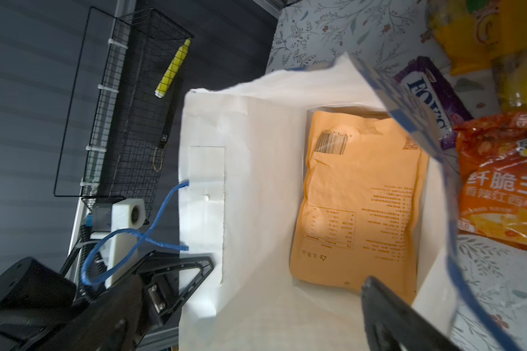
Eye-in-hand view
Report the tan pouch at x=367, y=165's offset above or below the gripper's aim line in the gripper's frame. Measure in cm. down: 4.4
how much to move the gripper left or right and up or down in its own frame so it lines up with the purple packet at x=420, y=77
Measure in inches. right: 9.7, then up: 1.8
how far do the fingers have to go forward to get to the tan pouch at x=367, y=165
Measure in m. 0.187
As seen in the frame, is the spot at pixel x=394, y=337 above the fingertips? no
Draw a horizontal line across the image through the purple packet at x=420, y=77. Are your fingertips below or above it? below
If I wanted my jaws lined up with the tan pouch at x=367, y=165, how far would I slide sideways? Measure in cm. right: 15.1
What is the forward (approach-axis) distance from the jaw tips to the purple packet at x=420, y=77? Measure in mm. 270
